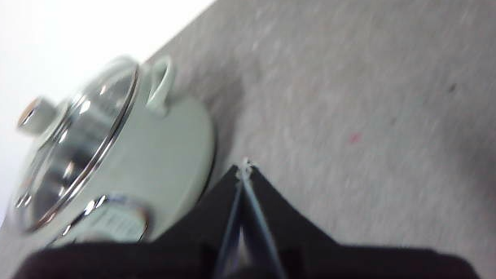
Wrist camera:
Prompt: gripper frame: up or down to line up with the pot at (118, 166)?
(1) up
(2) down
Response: 2

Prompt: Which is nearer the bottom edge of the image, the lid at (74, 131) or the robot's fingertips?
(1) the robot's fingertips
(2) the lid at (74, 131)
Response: 1

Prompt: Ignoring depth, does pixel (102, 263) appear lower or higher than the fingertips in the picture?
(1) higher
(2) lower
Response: 2

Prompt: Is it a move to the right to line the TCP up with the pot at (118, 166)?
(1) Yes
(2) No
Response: 2

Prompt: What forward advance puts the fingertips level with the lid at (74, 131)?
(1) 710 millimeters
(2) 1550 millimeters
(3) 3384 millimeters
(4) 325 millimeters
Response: 4

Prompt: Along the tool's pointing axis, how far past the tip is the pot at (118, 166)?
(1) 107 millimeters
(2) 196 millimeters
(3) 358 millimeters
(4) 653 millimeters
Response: 2

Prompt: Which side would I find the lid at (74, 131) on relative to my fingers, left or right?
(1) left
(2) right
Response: 1

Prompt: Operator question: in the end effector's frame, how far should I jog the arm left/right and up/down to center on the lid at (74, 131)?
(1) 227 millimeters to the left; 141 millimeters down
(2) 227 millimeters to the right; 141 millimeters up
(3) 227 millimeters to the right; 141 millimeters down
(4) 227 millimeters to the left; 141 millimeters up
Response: 1

